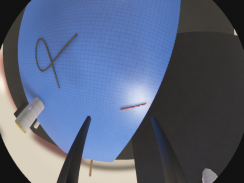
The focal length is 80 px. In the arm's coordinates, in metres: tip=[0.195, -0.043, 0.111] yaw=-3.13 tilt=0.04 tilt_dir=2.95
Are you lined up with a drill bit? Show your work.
Drill bit: pixel (132, 106)
Going straight down, the gripper lands at: (120, 98)
Gap right in the picture ≈ 0.033 m
Gap up in the picture ≈ -0.026 m
Picture right, in the arm's axes = (cos(yaw), sin(yaw)) = (cos(-3.13), sin(-3.13)) = (-1.000, -0.012)
Picture up, in the arm's axes = (-sin(yaw), cos(yaw)) = (0.012, -1.000)
Move = gap right × picture right + gap up × picture up = 0.033 × (-1.000, -0.012) + (-0.026) × (0.012, -1.000) = (-0.033, 0.026) m
Goal = tip + move = (0.195, -0.043) + (-0.033, 0.026) = (0.162, -0.017) m
Distance to move = √((-0.033)² + 0.026²) = 0.042 m
Lined up (within 0.02 m)? 0.042 ≥ 0.02, so no
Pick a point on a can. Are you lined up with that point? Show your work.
Can: pixel (36, 110)
Going straight down, the gripper lands at: (120, 98)
Gap right in the picture ≈ -0.273 m
Gap up in the picture ≈ -0.020 m
Picture right, in the arm's axes = (cos(yaw), sin(yaw)) = (cos(-3.13), sin(-3.13)) = (-1.000, -0.012)
Picture up, in the arm's axes = (-sin(yaw), cos(yaw)) = (0.012, -1.000)
Move = gap right × picture right + gap up × picture up = -0.273 × (-1.000, -0.012) + (-0.020) × (0.012, -1.000) = (0.273, 0.023) m
Goal = tip + move = (0.195, -0.043) + (0.273, 0.023) = (0.468, -0.020) m
Distance to move = √(0.273² + 0.023²) = 0.274 m
Lined up (within 0.02 m)? 0.274 ≥ 0.02, so no
